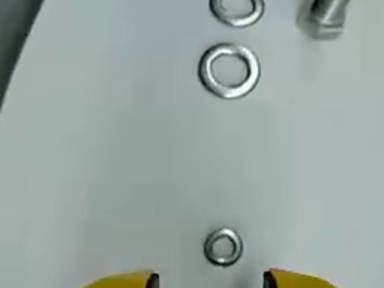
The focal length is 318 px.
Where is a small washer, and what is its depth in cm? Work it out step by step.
Position in the image: (221, 248)
Opposite edges: (203, 247), (242, 247)
Span in the image = 242 − 203 = 39 px
Physical span ≈ 2.0 cm
Distance from the camera = focal length × physical span ÷ span in the image = 318 × 2.0 ÷ 39 = 16.3 cm
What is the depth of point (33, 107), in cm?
17.7
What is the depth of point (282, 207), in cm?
15.8
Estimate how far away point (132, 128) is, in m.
0.172
